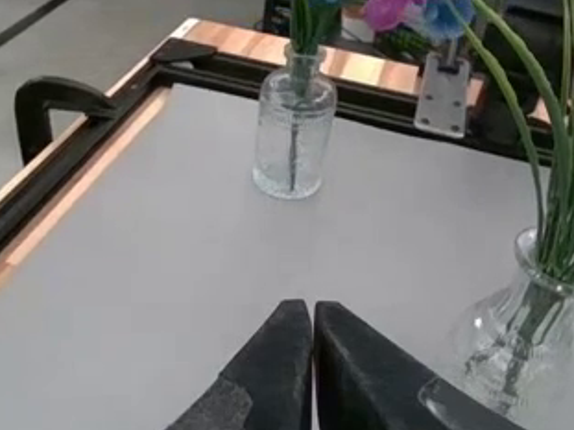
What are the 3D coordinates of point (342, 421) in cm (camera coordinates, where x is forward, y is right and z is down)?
(8.1, 0.7, 2.8)

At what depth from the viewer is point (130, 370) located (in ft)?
1.24

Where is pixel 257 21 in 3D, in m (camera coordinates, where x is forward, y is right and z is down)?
(3.087, -0.158, -0.995)

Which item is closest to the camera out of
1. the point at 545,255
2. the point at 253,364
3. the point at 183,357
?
the point at 253,364

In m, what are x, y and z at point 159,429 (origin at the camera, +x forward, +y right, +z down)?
(0.351, -0.077, 0.128)

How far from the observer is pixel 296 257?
0.48m

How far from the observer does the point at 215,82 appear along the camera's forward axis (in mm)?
659

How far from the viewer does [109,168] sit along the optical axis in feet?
1.76

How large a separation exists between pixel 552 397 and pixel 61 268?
35.3 centimetres

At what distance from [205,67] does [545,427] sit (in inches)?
19.56

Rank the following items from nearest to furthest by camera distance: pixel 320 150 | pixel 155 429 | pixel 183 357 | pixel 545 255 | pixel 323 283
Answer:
pixel 545 255, pixel 155 429, pixel 183 357, pixel 323 283, pixel 320 150

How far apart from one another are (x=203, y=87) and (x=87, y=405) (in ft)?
1.31

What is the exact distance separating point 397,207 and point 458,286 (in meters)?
0.10

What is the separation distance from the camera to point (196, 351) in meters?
0.40

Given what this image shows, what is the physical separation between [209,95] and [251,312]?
12.00 inches

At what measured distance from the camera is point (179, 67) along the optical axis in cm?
66.8

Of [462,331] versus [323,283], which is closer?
[462,331]

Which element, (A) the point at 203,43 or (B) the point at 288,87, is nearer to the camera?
(B) the point at 288,87

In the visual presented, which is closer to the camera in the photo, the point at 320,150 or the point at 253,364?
the point at 253,364

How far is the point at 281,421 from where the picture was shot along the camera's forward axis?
0.206 ft

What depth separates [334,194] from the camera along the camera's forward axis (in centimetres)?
54.3

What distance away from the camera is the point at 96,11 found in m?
2.98

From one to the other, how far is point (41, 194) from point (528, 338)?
0.38 meters
